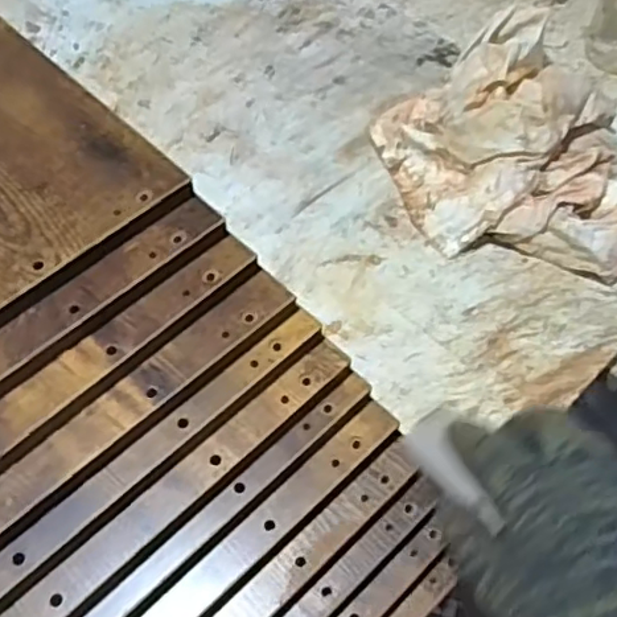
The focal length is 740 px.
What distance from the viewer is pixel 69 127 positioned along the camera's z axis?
0.41 m

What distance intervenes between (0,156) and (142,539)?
0.701ft

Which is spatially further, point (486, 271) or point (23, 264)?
point (486, 271)

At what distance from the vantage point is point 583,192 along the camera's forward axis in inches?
21.15

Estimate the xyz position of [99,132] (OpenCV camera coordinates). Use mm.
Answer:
(-114, -96, 403)

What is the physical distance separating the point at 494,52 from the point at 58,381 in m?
0.46

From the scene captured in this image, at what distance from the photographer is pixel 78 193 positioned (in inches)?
14.92

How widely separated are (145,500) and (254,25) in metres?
0.49

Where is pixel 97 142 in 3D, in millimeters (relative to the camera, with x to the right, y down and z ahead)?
(-115, -90, 399)

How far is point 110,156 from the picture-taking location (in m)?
0.39

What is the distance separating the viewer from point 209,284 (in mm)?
379

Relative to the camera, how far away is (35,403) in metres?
0.34

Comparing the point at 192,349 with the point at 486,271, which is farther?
the point at 486,271

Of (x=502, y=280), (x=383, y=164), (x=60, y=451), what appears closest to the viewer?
(x=60, y=451)

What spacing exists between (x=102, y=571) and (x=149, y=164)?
8.09 inches

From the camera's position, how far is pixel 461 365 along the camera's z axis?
493 mm

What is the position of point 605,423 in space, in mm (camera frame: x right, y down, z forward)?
(662, 257, 1656)

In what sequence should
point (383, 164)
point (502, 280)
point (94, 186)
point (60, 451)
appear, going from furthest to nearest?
point (383, 164) → point (502, 280) → point (94, 186) → point (60, 451)

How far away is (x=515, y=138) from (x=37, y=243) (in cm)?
35.4

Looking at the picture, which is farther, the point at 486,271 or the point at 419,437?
the point at 486,271

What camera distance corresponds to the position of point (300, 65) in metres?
0.66

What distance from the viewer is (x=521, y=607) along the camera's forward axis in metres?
0.32

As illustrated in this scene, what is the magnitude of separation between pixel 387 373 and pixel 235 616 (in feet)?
0.63
